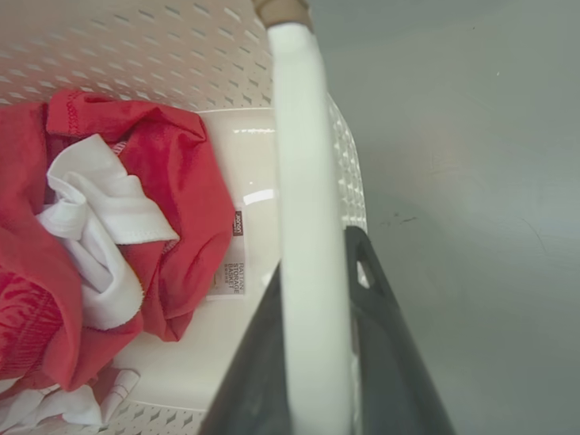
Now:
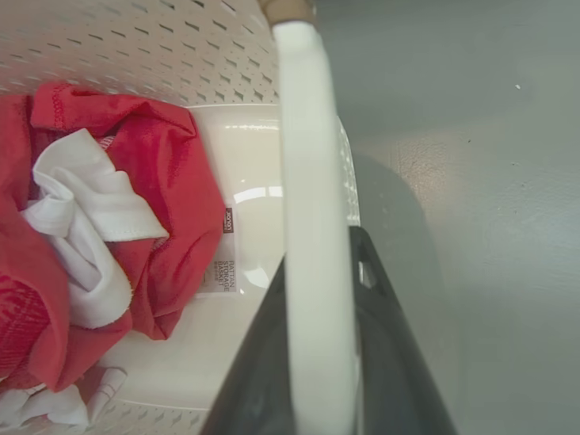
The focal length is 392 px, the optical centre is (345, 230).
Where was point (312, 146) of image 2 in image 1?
moved
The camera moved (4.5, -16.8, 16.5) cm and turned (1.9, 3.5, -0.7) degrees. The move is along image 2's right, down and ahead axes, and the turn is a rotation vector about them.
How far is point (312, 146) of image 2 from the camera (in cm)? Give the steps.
In image 1: it moved, so can't triangulate
Estimated depth ≈ 6.7 cm
